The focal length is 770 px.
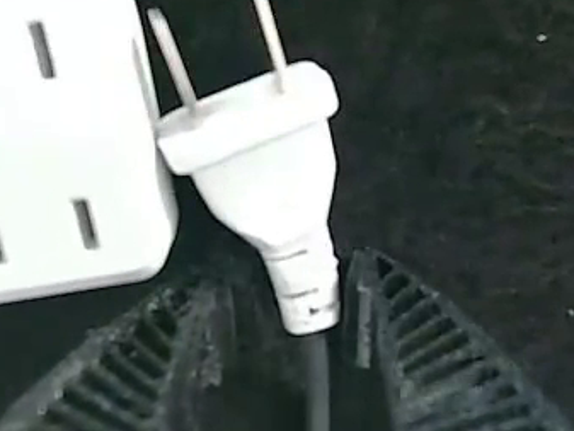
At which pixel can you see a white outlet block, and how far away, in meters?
[17, 74], 0.091 meters

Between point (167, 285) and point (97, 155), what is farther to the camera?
point (167, 285)

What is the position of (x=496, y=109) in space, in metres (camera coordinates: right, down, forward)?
(0.031, -0.015, 0.112)

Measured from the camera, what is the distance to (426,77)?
0.11 m

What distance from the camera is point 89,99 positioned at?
92mm

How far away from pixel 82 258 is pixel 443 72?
5.6 cm

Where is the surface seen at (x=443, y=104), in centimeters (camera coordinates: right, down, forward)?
(2.3, -1.6, 11.2)

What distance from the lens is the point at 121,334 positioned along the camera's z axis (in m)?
0.10

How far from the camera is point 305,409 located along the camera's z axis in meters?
0.12

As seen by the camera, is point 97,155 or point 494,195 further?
point 494,195

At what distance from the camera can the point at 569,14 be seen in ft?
0.36

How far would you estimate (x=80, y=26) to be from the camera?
0.09m

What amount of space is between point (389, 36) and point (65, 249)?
0.173 feet

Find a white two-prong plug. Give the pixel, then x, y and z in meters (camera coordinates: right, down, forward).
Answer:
(256, 149), at (-0.004, -0.009, 0.101)

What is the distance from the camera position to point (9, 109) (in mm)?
92

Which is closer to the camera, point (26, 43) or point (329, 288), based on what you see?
point (26, 43)

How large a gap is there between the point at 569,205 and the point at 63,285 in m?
0.07

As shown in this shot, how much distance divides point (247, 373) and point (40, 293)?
3.8 centimetres

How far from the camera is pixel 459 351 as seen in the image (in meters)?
0.10
